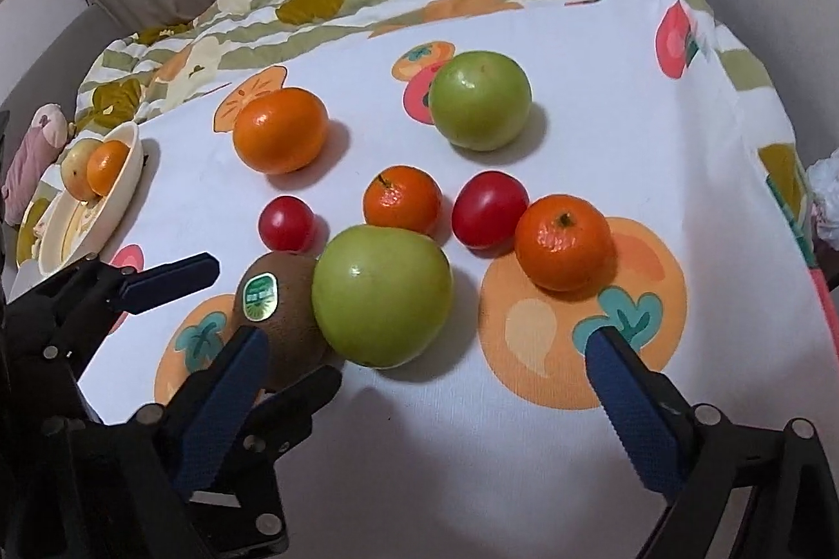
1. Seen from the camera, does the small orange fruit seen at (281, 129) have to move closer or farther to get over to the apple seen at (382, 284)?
Closer
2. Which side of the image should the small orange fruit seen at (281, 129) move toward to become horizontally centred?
Right
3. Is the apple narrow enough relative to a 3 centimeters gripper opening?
No
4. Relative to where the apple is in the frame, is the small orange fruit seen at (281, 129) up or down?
Up
